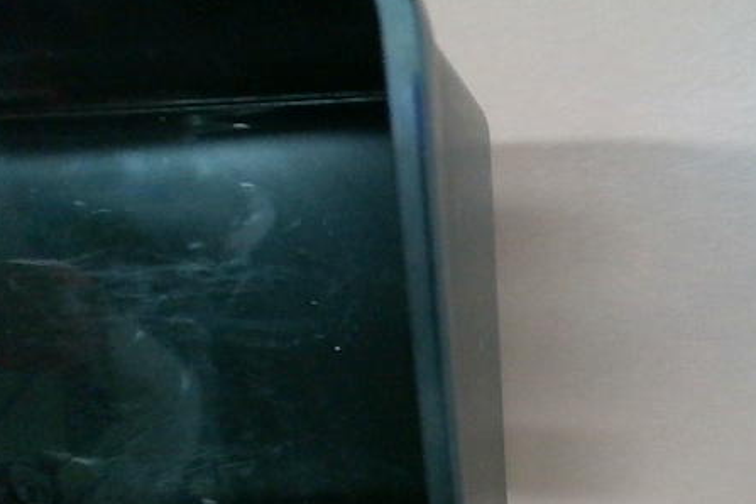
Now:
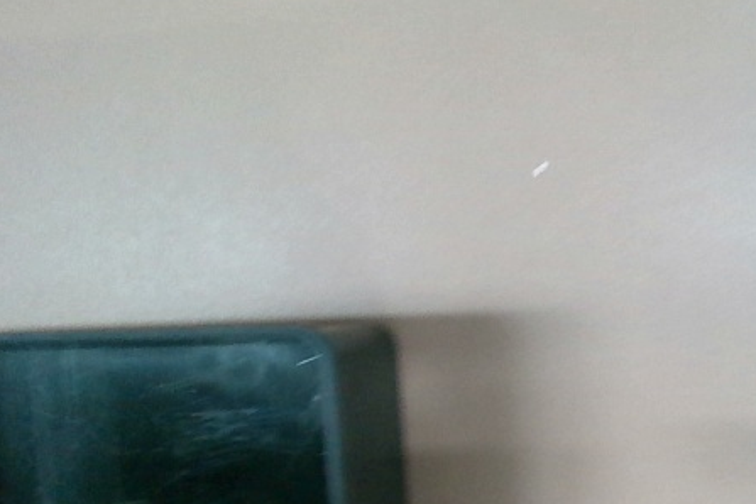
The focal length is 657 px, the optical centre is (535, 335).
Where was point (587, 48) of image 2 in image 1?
out of view
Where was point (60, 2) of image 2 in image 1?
out of view
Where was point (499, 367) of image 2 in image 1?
[611, 221]
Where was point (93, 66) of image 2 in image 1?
out of view
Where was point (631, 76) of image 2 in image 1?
out of view
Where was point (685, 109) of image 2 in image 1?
out of view
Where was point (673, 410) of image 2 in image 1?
out of view
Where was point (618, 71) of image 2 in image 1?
out of view
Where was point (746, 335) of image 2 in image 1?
out of view
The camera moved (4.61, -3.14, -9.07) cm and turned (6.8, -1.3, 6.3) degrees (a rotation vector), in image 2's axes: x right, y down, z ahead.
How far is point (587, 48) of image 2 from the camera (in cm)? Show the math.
Same point in image 1: out of view, so can't triangulate
Estimated depth ≈ 30.2 cm
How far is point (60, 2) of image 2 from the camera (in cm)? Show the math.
Same point in image 1: out of view, so can't triangulate
Estimated depth ≈ 32.9 cm
